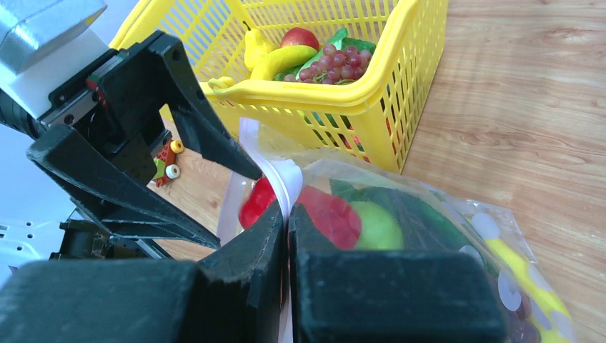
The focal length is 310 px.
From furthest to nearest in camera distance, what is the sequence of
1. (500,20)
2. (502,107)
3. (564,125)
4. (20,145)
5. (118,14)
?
(118,14), (20,145), (500,20), (502,107), (564,125)

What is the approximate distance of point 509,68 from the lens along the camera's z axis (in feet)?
1.41

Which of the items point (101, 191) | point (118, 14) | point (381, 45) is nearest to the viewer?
point (101, 191)

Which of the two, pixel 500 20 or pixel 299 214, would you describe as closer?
pixel 299 214

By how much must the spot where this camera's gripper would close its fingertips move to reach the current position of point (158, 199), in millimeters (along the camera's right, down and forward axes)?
(-82, 1, 41)

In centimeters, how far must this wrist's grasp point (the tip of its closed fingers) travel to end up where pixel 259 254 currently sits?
6.6

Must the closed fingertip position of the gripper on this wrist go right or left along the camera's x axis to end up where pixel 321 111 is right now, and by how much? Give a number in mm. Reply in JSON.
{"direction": "right", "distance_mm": 23}

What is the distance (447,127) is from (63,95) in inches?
16.81

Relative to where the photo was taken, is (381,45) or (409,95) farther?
(409,95)

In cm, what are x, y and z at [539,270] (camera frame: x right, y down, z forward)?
(24.7, 10.3, 31.1)

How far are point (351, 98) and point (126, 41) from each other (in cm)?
41.1

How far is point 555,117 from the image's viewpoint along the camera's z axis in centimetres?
37.3

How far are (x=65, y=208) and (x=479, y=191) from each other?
0.85m

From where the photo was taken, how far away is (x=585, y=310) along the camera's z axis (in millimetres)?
286

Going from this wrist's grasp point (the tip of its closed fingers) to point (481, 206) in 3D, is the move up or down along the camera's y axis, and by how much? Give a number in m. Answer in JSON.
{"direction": "down", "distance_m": 0.026}

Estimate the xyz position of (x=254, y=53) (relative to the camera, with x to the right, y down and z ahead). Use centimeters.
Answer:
(-8.8, -22.6, 59.8)

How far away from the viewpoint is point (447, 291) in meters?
0.03

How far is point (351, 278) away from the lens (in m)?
0.03

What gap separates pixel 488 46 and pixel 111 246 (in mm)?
681

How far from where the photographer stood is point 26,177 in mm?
646

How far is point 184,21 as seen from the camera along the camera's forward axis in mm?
531

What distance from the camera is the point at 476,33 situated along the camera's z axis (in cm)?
47.9

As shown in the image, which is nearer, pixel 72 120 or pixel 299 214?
pixel 299 214

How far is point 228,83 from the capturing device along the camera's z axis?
28.3cm

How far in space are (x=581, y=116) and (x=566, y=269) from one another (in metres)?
0.19

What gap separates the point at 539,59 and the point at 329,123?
0.35m

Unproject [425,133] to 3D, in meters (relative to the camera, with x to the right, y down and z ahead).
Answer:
(0.180, -0.051, 0.438)
